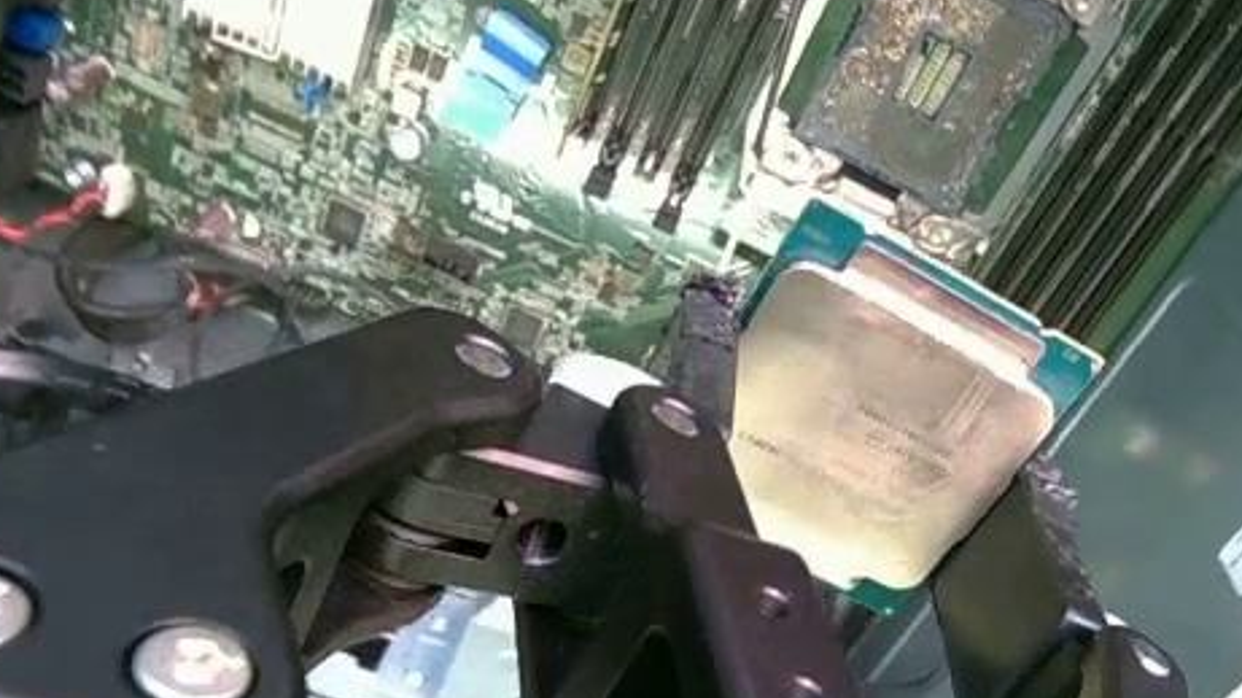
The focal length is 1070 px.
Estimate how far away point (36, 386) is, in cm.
27.6
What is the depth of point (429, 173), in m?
0.302
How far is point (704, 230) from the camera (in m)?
0.309
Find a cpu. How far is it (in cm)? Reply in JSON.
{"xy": [893, 421], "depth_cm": 14.2}
